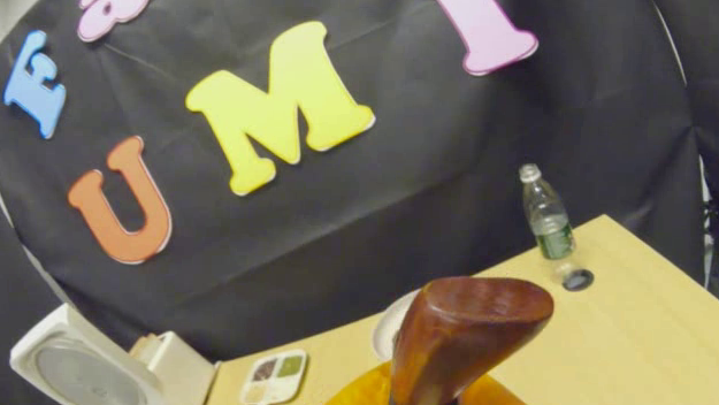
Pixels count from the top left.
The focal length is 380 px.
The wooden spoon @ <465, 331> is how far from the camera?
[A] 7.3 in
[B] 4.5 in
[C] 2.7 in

[C] 2.7 in

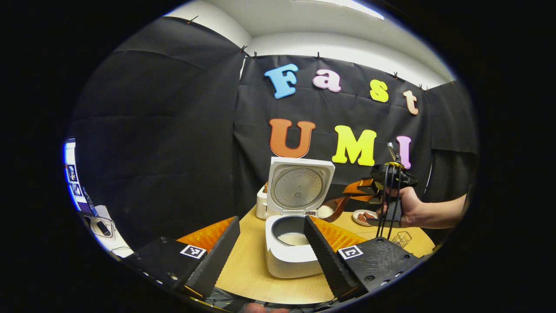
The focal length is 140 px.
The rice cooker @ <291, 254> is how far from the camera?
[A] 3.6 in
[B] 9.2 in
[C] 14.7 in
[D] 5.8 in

[B] 9.2 in

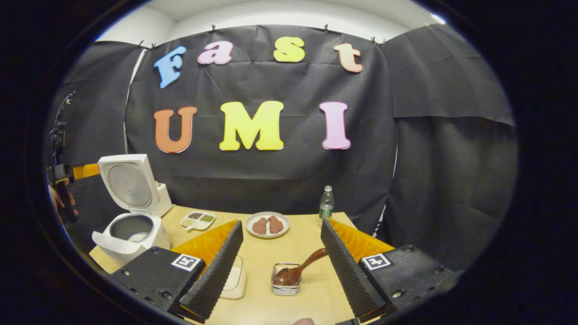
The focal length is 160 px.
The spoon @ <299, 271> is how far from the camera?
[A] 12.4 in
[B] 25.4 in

[A] 12.4 in

